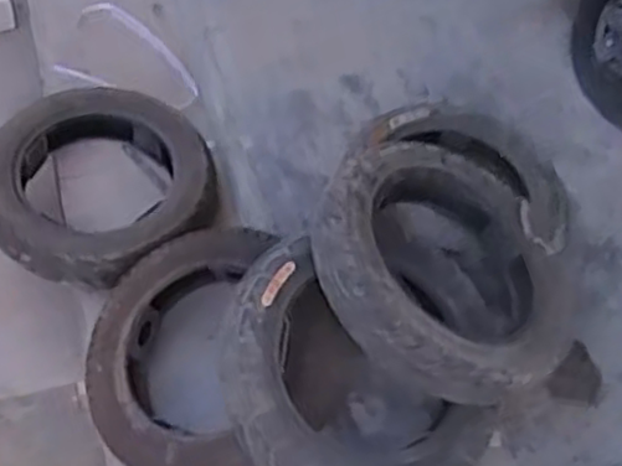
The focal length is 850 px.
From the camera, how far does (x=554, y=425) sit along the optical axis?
1165 mm

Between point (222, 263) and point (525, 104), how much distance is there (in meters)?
0.679

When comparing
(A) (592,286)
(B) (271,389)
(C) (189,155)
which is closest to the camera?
(B) (271,389)

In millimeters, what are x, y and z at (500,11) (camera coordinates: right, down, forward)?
(381, -445, 1709)

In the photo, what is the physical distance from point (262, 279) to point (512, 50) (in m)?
0.851

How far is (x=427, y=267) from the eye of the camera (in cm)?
112.1

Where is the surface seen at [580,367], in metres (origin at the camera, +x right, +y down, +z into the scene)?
(0.374, 0.187, 1.181)

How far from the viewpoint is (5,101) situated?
164.4 cm

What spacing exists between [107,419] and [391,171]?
0.503 m

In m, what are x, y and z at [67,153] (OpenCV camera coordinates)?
(-0.411, -0.135, 1.445)

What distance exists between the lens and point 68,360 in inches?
53.97

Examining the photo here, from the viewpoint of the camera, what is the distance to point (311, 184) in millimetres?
1381

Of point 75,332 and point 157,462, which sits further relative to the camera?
point 75,332

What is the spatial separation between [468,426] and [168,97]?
2.891 ft

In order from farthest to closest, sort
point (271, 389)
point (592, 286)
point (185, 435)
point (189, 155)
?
point (189, 155) → point (592, 286) → point (185, 435) → point (271, 389)

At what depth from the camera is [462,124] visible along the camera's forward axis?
138.3 cm

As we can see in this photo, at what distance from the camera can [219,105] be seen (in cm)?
153.6

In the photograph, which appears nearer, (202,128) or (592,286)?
(592,286)

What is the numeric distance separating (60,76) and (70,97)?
0.324 ft

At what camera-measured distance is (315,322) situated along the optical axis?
111.7 cm

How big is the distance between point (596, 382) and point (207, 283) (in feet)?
1.885

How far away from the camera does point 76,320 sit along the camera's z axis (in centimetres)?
139.6

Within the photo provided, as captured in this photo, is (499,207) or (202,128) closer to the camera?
(499,207)
